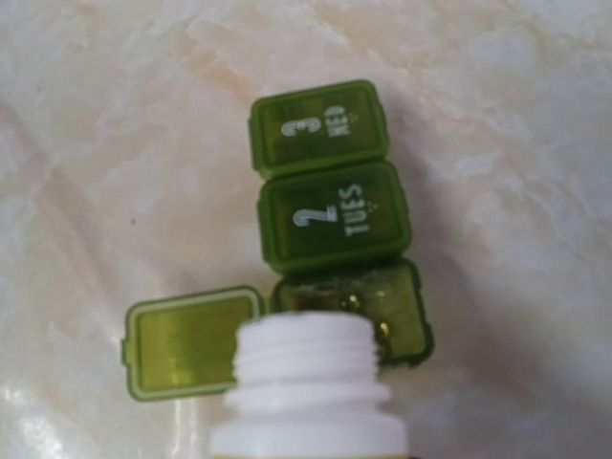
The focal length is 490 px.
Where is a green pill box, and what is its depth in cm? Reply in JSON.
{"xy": [328, 126], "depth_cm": 14.5}
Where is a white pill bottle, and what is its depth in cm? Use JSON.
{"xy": [309, 394], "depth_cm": 7.4}
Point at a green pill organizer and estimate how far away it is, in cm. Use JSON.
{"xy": [332, 209], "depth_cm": 13.5}
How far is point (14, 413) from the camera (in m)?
0.149
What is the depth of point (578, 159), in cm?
15.7
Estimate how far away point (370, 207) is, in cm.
13.3
